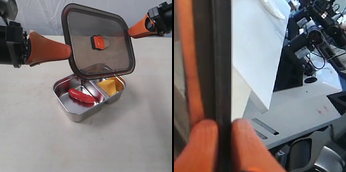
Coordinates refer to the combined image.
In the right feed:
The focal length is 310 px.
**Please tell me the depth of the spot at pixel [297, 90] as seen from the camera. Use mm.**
around 1680 millimetres

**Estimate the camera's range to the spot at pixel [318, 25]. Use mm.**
around 1544 millimetres

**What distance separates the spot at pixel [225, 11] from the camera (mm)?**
around 98 millimetres

